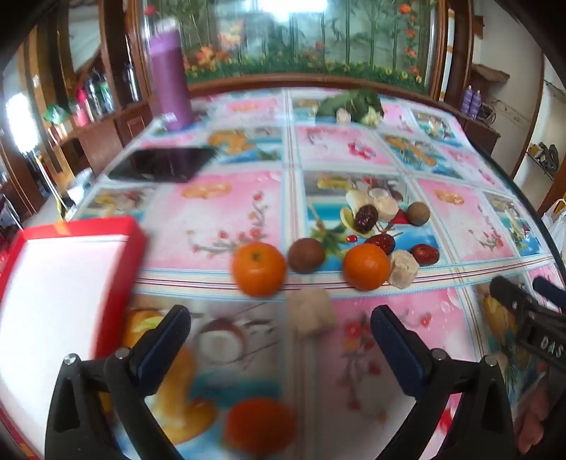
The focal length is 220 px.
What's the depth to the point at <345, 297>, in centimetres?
13.8

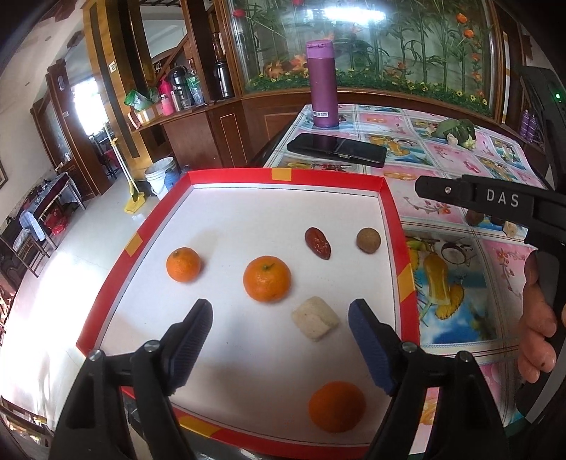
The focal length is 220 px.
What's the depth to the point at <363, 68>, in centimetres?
92.7

